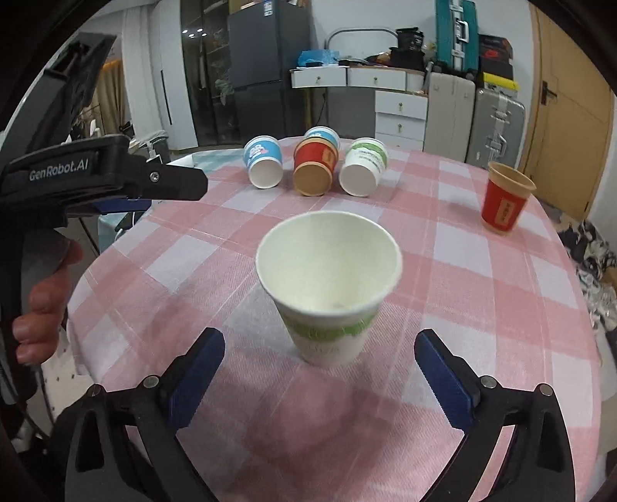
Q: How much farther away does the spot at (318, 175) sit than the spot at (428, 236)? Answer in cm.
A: 6.2cm
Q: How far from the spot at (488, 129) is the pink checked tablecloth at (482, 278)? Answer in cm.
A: 173.7cm
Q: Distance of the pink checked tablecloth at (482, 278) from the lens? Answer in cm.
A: 20.7cm
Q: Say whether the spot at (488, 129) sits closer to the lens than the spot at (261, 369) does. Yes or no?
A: No
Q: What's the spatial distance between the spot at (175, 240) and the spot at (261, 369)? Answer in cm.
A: 19.1cm
